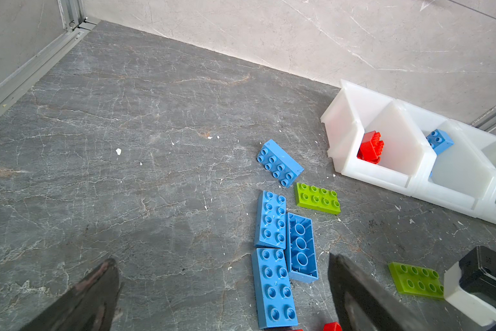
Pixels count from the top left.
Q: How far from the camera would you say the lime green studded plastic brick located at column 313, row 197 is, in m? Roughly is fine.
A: 0.31 metres
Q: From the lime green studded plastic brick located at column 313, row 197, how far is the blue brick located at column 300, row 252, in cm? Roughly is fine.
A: 9 centimetres
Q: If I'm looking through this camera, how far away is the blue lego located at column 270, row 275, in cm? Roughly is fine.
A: 22 centimetres
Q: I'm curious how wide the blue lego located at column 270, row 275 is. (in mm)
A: 36 millimetres
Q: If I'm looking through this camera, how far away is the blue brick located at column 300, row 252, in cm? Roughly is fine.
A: 24 centimetres
